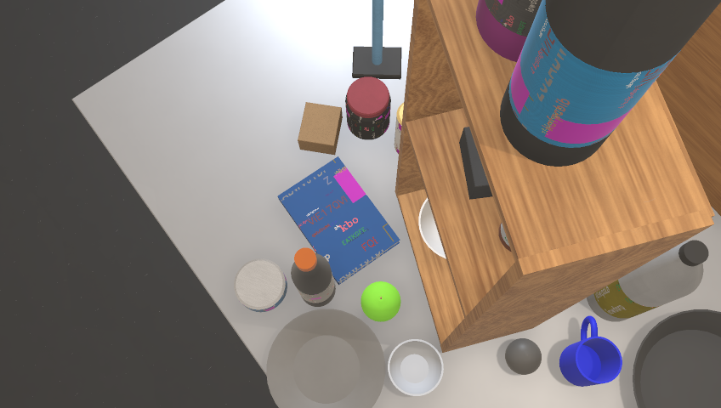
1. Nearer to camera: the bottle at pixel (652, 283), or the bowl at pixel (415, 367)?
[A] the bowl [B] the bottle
[B]
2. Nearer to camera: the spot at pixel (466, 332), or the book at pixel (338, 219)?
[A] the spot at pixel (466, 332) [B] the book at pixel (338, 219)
[A]
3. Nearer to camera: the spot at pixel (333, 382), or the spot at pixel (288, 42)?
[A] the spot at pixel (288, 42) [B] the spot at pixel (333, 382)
[B]
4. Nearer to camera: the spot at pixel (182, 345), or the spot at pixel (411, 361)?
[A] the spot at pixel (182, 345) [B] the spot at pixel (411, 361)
[B]
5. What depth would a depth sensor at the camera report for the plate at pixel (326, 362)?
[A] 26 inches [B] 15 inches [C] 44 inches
[C]
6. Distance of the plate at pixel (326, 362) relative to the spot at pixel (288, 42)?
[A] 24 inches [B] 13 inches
[A]
